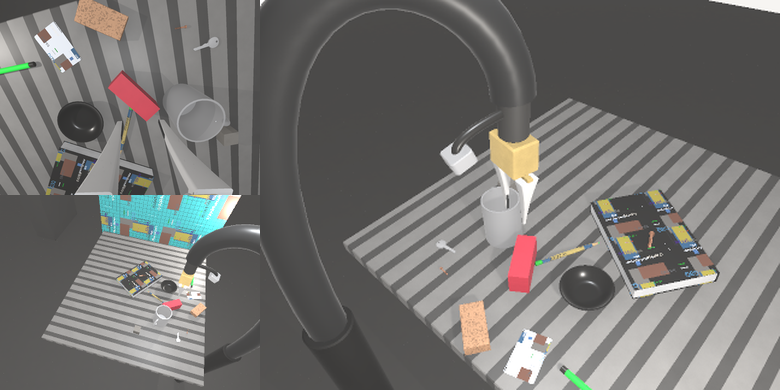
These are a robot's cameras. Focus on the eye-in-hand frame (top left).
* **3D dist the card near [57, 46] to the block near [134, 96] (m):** 0.19
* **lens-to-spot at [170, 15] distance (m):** 0.29
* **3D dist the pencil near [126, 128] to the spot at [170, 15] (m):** 0.26
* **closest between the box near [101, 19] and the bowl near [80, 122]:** box
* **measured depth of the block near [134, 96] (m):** 0.29
